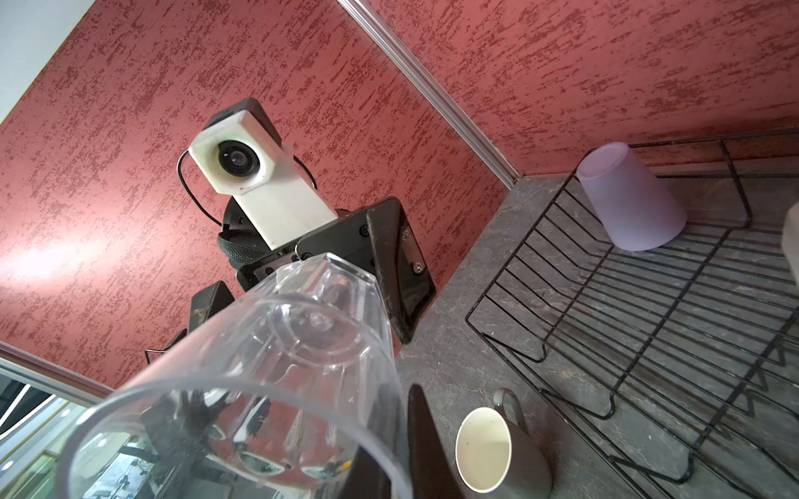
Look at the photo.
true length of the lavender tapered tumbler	0.147 m
